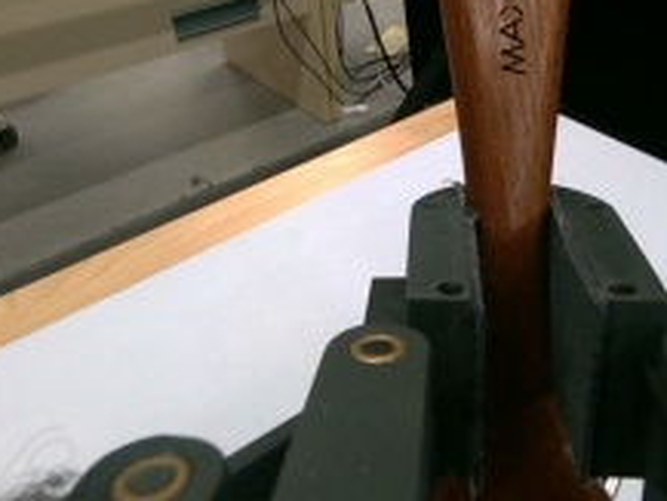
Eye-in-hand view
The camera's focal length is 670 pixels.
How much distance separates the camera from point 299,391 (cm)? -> 41.0 centimeters
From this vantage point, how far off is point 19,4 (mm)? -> 1297 millimeters
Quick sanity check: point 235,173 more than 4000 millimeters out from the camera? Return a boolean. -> false
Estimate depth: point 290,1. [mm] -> 1595 millimeters
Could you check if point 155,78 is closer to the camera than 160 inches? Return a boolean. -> true
